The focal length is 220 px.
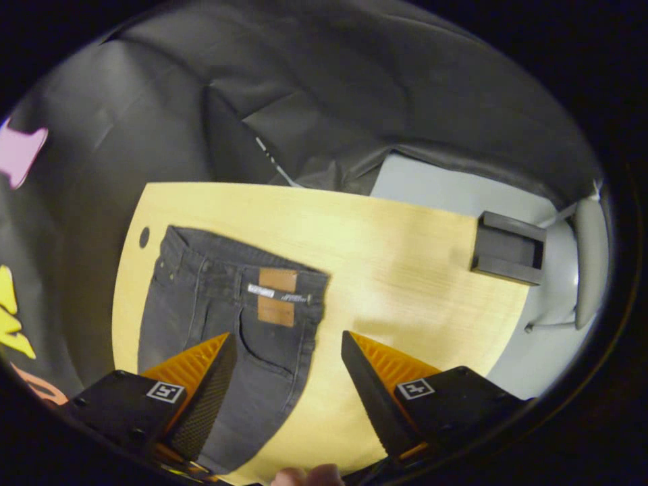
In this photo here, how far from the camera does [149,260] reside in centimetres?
32.9

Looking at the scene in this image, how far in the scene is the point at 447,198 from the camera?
874 mm

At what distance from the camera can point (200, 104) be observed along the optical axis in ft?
1.511

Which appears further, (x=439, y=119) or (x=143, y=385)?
(x=439, y=119)

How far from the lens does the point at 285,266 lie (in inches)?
8.02

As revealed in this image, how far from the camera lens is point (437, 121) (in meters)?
0.623

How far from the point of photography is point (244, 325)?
19.8 centimetres

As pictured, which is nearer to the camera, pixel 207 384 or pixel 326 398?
pixel 207 384

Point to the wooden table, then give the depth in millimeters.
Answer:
[393,271], 174 millimeters

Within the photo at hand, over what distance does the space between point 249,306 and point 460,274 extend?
0.652ft

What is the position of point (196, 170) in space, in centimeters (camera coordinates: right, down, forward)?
(-38.2, -26.2, 55.2)

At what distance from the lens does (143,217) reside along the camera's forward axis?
382 mm

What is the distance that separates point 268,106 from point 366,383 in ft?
2.757

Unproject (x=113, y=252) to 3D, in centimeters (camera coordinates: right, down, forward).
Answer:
(-57.0, 2.6, 38.2)

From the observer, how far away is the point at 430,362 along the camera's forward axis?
14.1 centimetres

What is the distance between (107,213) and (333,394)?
654 millimetres

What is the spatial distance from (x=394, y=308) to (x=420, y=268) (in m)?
0.043

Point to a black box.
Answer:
(509,248)

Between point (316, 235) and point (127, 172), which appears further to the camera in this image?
point (127, 172)
